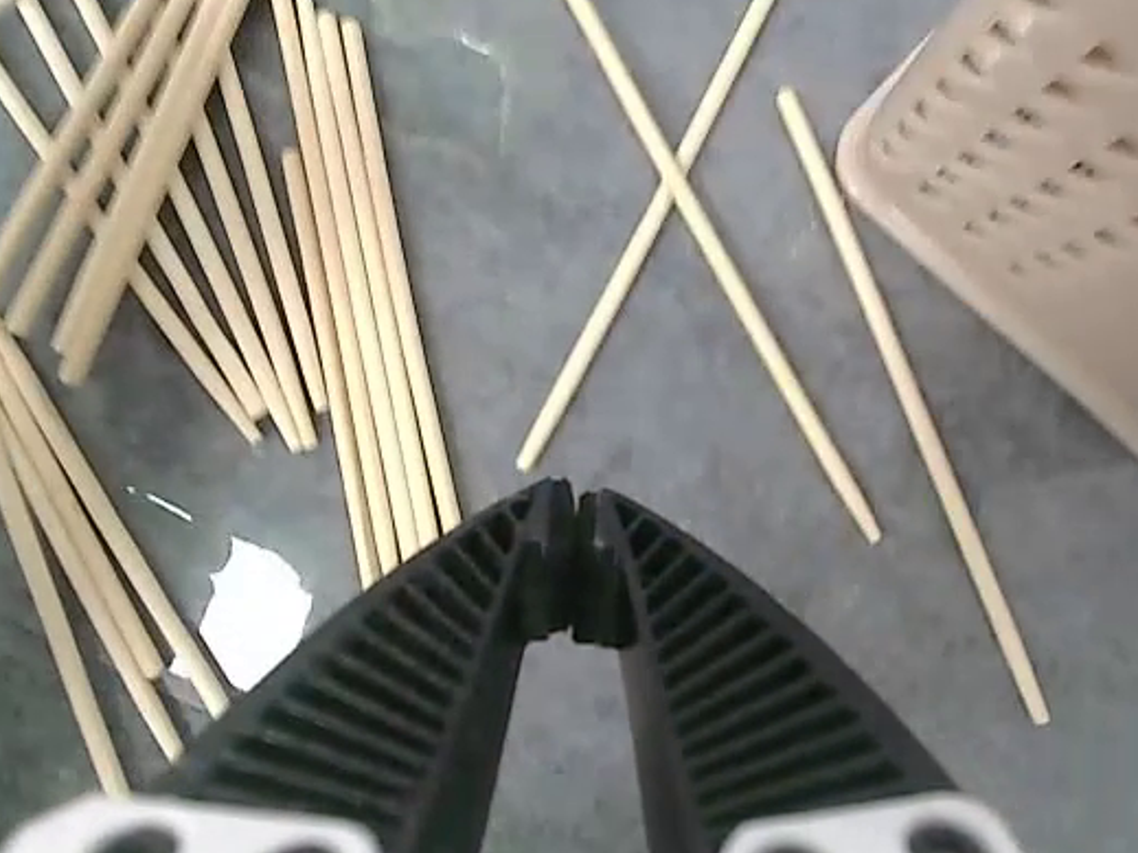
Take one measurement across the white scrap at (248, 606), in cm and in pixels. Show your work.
Physical span: about 3.2 cm
Edges: (208, 647), (290, 565)
Apparent span = sqrt((290 - 208)^2 + (647 - 565)^2) = 116 px
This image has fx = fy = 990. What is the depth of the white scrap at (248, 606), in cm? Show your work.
Distance from the camera = focal length * physical span / apparent span = 990 * 3.2 / 116 = 27.3 cm
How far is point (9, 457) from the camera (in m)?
0.279
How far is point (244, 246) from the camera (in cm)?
28.4
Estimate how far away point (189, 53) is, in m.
0.284
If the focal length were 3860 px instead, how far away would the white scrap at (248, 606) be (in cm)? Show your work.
Distance from the camera = focal length * physical span / apparent span = 3860 * 3.2 / 116 = 106.5 cm
